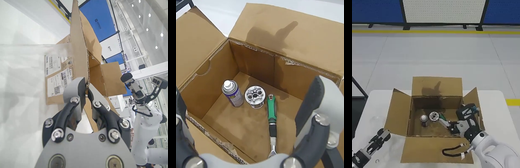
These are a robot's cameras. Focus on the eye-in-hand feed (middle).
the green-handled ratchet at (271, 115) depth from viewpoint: 0.361 m
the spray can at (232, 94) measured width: 0.040 m
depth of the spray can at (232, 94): 0.346 m
